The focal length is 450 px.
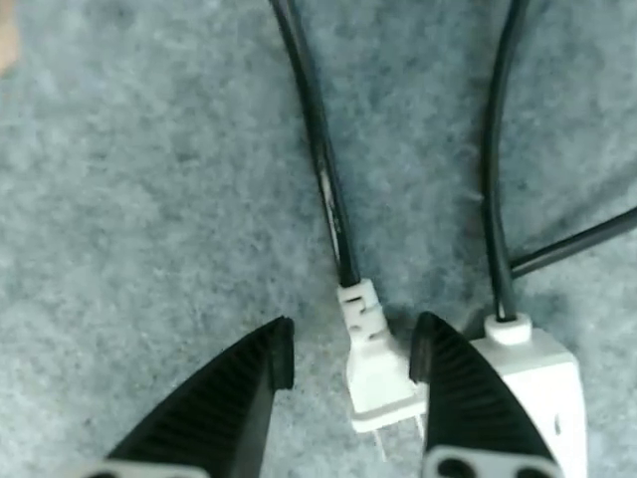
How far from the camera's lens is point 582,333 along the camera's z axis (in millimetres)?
129

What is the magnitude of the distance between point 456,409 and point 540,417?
41 mm

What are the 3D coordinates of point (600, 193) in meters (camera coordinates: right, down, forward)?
(0.070, -0.012, 0.117)

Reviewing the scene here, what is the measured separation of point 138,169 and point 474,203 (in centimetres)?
8.2

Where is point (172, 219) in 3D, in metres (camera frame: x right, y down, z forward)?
(-0.038, -0.005, 0.109)

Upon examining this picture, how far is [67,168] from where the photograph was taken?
0.338ft

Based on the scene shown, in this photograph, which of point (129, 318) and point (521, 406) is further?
point (129, 318)

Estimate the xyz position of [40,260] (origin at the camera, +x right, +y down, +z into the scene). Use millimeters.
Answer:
(-70, 5, 109)

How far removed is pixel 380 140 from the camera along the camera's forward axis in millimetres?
108

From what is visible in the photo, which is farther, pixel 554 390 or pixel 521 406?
pixel 554 390

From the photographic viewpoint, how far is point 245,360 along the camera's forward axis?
0.102 meters

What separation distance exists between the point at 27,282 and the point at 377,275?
0.286 ft

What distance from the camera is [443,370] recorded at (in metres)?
0.098

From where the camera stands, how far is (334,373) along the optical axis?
0.414 ft

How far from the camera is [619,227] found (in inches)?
4.36

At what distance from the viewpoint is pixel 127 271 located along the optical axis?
0.112 metres

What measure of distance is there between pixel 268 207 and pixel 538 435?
7.4 cm

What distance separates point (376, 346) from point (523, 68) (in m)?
0.076

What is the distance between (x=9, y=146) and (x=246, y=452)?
8.4cm

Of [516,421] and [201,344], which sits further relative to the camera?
[201,344]

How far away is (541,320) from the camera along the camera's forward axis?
0.127m
